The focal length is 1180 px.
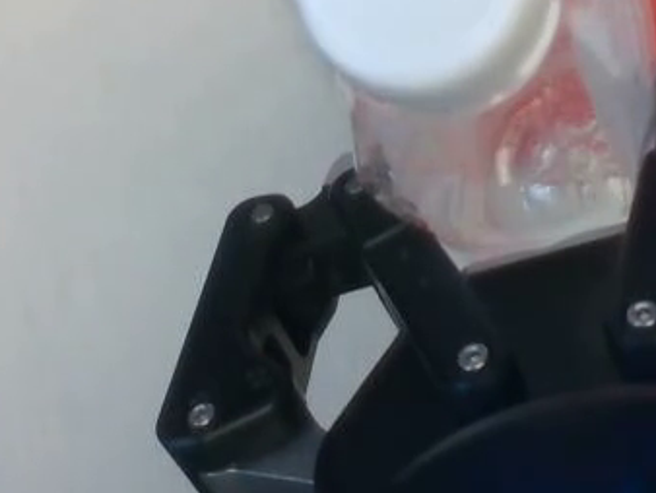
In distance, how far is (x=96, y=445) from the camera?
58.0 cm

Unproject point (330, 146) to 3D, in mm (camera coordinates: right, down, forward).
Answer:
(1, -41, 486)

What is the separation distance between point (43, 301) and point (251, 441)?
1.344 ft

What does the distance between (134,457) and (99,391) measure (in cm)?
3.8

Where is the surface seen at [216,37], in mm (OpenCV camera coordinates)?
(-45, -84, 480)

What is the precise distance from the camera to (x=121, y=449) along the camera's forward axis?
0.578 meters

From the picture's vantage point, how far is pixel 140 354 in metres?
0.553

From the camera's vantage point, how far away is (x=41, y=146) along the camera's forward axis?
0.519m

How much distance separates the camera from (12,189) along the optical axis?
0.531 m

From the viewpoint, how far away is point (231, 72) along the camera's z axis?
48.4cm

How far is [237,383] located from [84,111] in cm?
36.3

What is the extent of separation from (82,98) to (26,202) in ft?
0.196

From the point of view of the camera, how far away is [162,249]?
1.727 ft

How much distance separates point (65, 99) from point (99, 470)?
0.189m

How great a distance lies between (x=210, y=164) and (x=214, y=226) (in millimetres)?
29

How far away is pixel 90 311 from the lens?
0.549 metres

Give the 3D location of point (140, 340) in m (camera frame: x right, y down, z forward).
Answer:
(-0.086, 0.043, 0.549)

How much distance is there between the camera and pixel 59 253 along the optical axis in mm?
540
